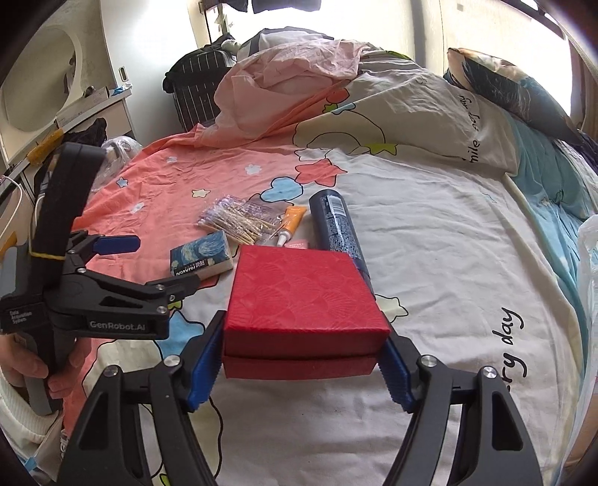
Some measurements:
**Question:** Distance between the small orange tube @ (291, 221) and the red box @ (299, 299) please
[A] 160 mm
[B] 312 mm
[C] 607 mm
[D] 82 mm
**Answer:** [A] 160 mm

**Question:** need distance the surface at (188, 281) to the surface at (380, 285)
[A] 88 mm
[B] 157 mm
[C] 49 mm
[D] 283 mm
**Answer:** [B] 157 mm

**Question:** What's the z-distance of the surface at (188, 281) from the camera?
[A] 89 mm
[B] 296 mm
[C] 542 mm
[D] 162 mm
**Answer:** [D] 162 mm

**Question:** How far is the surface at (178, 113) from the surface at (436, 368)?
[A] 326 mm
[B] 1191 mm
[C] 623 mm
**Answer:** [B] 1191 mm

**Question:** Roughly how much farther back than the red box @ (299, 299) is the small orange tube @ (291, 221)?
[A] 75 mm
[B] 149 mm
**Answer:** [B] 149 mm

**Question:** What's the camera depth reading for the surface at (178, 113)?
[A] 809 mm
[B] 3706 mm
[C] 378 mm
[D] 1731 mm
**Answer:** [A] 809 mm

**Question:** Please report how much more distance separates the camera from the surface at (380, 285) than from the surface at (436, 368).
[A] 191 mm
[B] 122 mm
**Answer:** [B] 122 mm

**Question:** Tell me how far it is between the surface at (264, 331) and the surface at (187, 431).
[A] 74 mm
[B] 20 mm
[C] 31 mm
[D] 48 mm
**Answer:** [D] 48 mm

